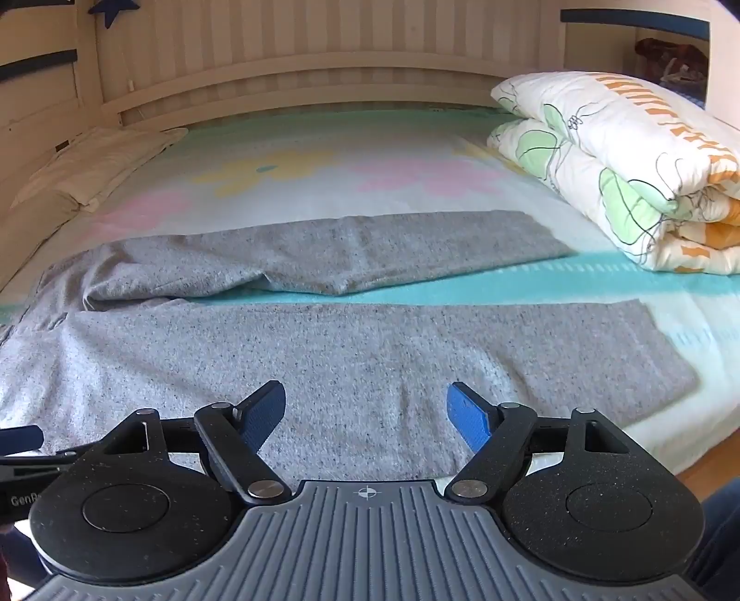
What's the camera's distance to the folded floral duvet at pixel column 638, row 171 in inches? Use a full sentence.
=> The scene depth at the folded floral duvet at pixel column 638, row 171 is 12.6 inches.
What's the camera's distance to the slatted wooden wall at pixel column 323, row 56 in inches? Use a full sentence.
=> The scene depth at the slatted wooden wall at pixel column 323, row 56 is 38.9 inches.
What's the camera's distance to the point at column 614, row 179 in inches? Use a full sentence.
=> The scene depth at the point at column 614, row 179 is 14.8 inches.
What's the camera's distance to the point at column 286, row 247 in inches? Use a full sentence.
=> The scene depth at the point at column 286, row 247 is 16.7 inches.
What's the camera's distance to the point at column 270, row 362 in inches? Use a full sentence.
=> The scene depth at the point at column 270, row 362 is 10.7 inches.
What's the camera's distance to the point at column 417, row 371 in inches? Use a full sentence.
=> The scene depth at the point at column 417, row 371 is 10.4 inches.
